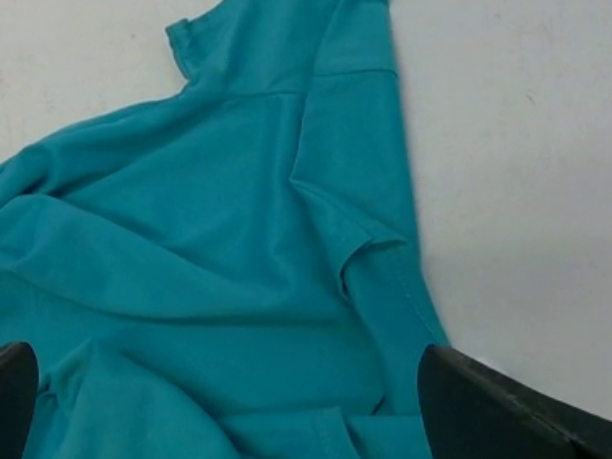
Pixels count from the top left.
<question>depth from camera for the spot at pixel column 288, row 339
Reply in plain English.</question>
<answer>In this image, the depth of the spot at pixel column 288, row 339 is roughly 32.6 cm.</answer>
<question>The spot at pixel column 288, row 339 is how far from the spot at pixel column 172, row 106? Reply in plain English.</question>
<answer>A straight line from the spot at pixel column 172, row 106 to the spot at pixel column 288, row 339 would be 15.7 cm long.</answer>
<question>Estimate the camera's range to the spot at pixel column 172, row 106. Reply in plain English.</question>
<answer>The spot at pixel column 172, row 106 sits 38.0 cm from the camera.</answer>
